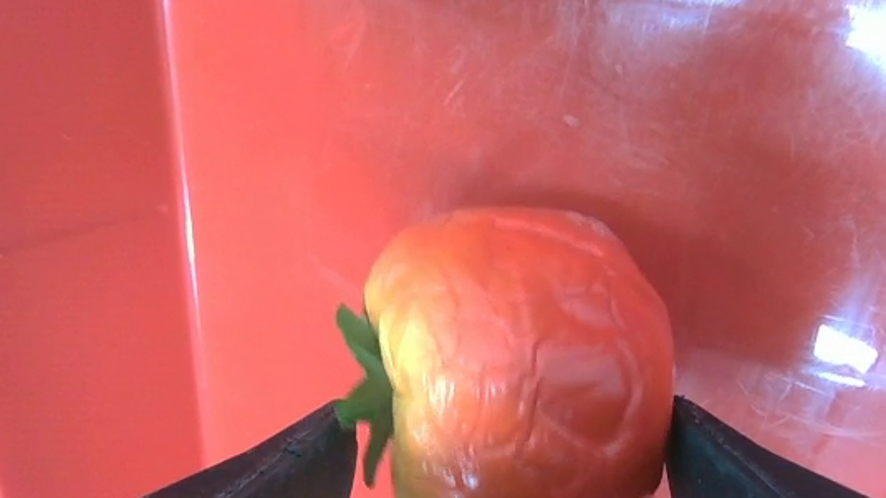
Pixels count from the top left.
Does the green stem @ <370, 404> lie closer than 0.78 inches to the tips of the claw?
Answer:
Nope
